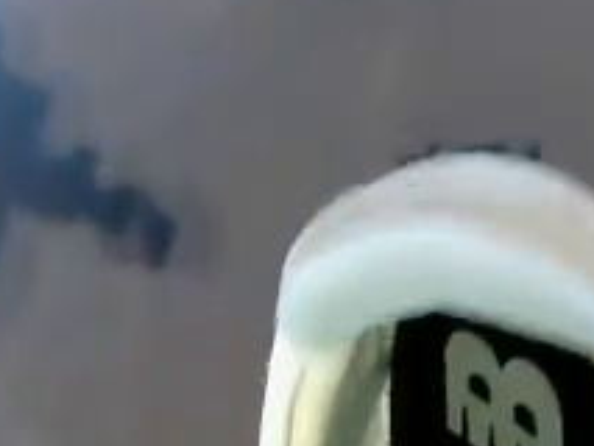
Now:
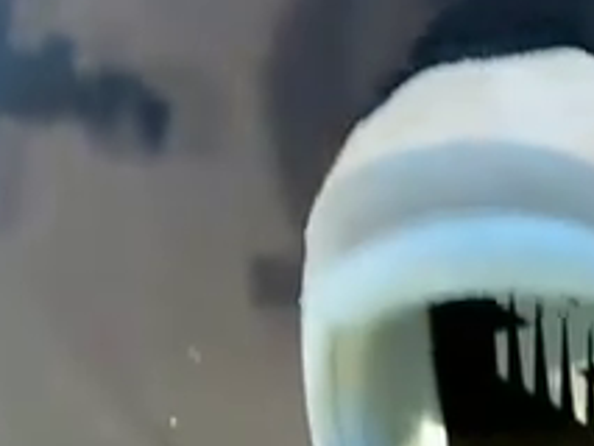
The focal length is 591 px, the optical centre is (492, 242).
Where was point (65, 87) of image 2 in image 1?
[84, 193]
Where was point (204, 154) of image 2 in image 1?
[201, 275]
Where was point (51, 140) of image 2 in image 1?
[62, 241]
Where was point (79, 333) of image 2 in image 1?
[57, 428]
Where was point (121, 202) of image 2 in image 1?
[117, 309]
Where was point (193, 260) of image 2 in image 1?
[177, 373]
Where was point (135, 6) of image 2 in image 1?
[156, 132]
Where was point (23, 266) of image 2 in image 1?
[15, 354]
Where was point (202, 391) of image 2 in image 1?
out of view
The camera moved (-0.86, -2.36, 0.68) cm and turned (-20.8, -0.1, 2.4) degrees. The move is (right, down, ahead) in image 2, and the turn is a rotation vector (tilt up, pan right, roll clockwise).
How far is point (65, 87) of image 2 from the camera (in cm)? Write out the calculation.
Match in image 1: (84, 193)
Lens distortion: too large to triangulate
Depth by eye: about 17.3 cm
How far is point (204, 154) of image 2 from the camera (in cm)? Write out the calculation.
Match in image 1: (201, 275)
Lens distortion: too large to triangulate
Depth by eye: about 17.5 cm
